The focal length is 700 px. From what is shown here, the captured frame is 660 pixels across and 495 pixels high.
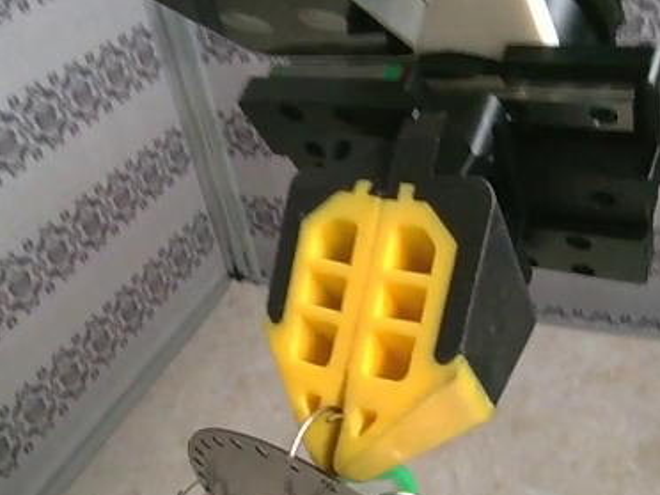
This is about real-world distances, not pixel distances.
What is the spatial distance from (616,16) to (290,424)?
659 mm

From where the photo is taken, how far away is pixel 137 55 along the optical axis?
34.62 inches

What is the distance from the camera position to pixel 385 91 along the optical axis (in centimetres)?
16.9

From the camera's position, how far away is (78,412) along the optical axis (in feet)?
2.726

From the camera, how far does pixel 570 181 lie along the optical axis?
0.550ft

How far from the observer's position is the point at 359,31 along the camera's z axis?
0.449ft

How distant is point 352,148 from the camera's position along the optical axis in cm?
17.0

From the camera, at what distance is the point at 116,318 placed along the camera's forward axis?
881 millimetres

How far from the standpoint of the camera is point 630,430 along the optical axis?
698 mm

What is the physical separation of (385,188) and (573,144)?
0.047 metres

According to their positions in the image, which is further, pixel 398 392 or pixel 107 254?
pixel 107 254

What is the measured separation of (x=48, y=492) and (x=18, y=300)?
21.7 centimetres

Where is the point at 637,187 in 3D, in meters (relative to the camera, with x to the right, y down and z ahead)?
(0.070, -0.014, 0.159)

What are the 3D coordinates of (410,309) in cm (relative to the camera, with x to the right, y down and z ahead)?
(1.8, 1.4, 15.6)

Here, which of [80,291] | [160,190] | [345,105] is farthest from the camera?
[160,190]

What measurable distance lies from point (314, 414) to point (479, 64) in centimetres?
9.0

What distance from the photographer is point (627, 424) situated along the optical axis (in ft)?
2.314

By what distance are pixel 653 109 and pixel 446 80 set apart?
0.154 feet

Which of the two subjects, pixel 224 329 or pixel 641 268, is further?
pixel 224 329

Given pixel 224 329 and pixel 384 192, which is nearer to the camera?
pixel 384 192

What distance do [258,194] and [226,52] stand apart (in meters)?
0.208

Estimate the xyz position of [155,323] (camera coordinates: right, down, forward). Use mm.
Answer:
(-238, 105, 950)

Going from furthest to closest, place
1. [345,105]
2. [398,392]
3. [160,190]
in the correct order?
[160,190] > [345,105] > [398,392]
